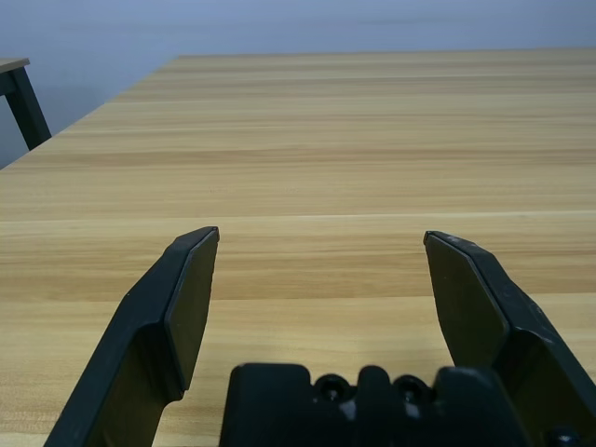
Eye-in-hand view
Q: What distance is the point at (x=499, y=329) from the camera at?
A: About 7.8 cm
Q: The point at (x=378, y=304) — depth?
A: About 20.3 cm
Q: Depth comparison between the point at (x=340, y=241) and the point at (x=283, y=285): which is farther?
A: The point at (x=340, y=241)
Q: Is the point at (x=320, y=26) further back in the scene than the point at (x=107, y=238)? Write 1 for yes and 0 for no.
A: 1
